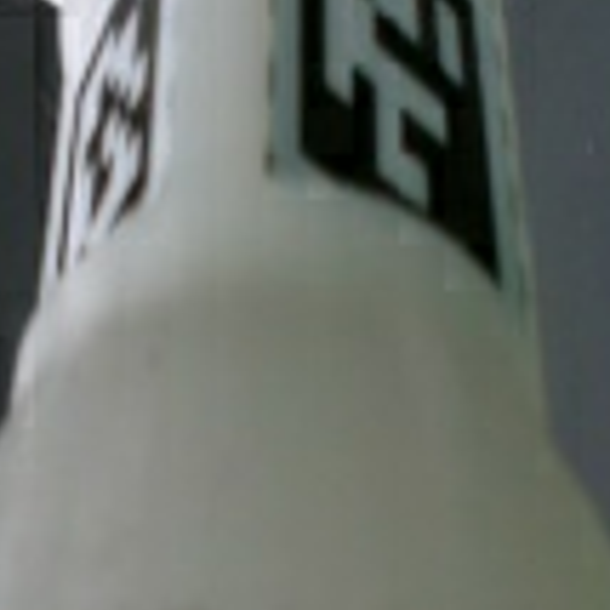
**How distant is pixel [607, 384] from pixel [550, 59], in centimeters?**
7.3

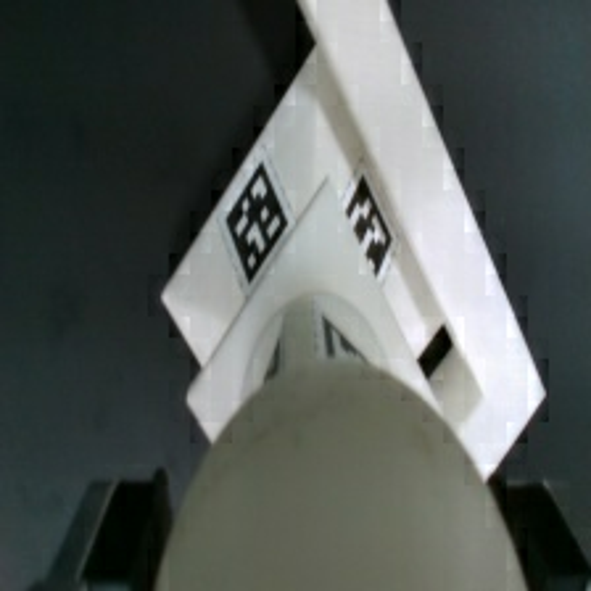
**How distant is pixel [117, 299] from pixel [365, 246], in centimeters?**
11.0

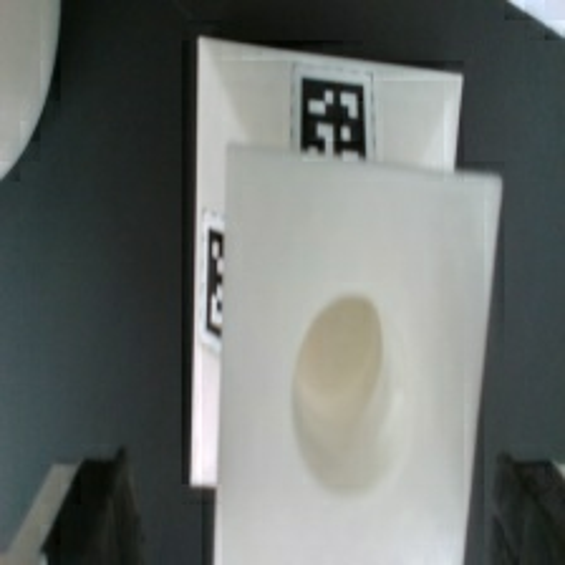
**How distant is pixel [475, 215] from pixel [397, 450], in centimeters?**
3.2

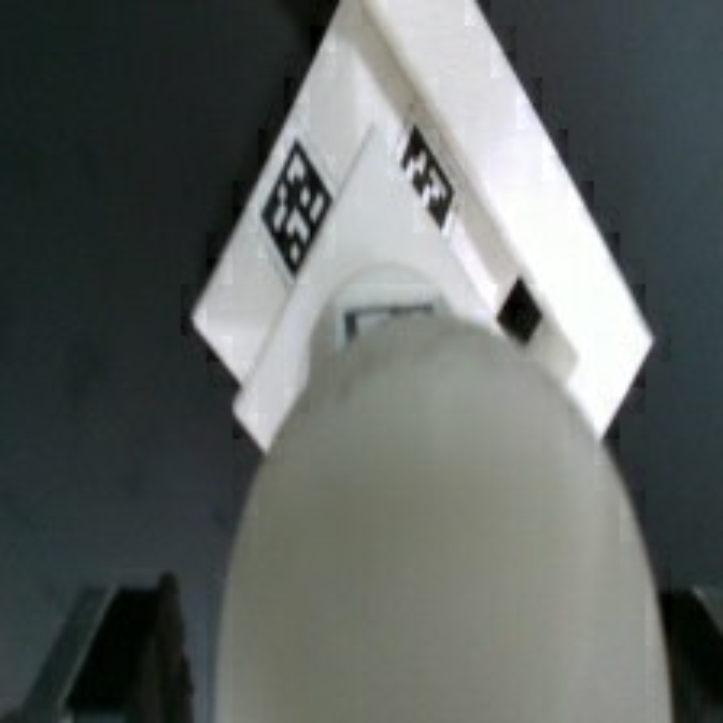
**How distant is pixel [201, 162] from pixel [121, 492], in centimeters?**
8.0

